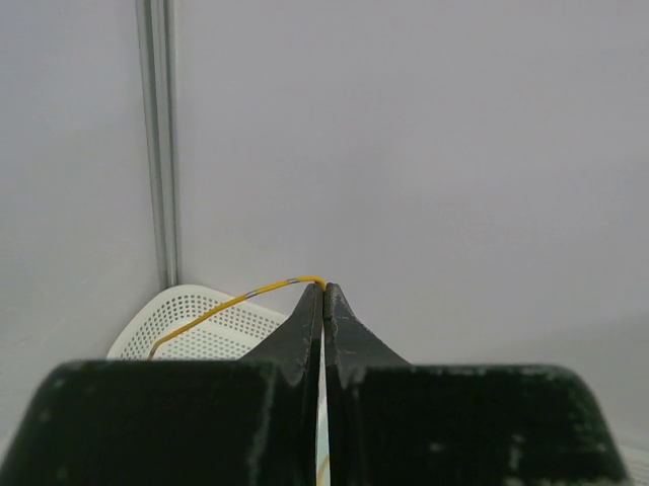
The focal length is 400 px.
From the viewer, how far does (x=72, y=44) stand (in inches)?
15.65

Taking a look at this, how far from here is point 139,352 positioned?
2.269 feet

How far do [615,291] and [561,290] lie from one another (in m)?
0.064

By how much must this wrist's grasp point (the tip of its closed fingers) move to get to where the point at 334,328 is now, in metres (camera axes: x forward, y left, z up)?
(-0.050, -0.003, -0.003)

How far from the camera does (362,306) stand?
0.681 m

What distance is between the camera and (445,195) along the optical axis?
0.520 meters

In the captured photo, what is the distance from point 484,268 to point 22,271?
1.891 ft

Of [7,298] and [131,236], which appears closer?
[7,298]

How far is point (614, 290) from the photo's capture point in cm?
53.1

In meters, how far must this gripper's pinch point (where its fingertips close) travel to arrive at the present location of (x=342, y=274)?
0.506

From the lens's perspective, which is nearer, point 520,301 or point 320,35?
point 320,35

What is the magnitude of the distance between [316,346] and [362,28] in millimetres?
430

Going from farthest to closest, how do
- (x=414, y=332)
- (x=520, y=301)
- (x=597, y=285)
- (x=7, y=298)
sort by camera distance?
1. (x=414, y=332)
2. (x=520, y=301)
3. (x=597, y=285)
4. (x=7, y=298)

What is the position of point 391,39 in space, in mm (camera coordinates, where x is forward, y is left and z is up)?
(429, -70, 225)

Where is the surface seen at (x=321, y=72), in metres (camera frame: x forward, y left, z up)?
(0.470, 0.007, 0.207)

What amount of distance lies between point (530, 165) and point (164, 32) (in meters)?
0.474

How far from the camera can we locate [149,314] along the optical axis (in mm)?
703

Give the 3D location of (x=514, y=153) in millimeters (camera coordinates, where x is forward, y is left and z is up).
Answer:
(462, -219, 109)

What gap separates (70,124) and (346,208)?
1.143ft

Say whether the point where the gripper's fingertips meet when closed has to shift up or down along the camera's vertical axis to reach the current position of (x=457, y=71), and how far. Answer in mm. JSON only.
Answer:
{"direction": "up", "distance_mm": 208}

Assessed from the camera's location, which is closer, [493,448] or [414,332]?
[493,448]

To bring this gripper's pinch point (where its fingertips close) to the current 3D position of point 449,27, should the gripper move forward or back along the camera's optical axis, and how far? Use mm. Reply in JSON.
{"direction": "forward", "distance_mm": 257}

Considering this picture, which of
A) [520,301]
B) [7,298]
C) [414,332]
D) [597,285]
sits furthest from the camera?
[414,332]

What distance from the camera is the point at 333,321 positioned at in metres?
0.104

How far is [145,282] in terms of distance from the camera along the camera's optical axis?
0.700m

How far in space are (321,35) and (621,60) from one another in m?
0.304

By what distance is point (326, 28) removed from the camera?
17.32 inches
